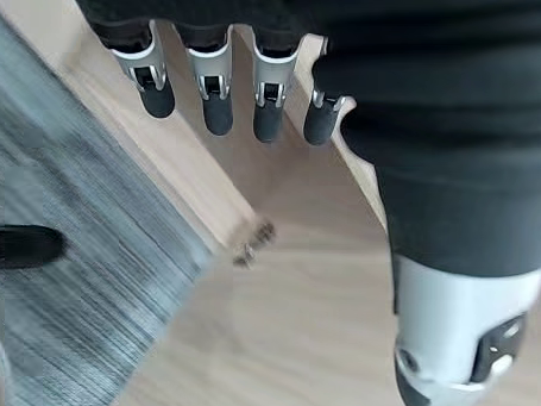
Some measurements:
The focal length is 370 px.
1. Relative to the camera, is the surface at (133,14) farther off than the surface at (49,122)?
No.
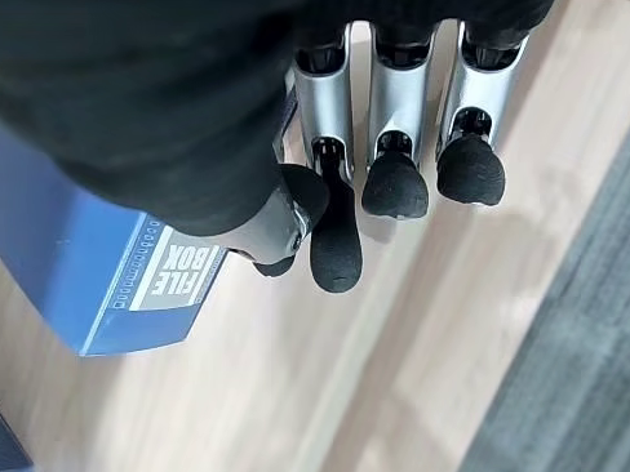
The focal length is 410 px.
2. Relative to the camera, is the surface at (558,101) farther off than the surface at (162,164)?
Yes.
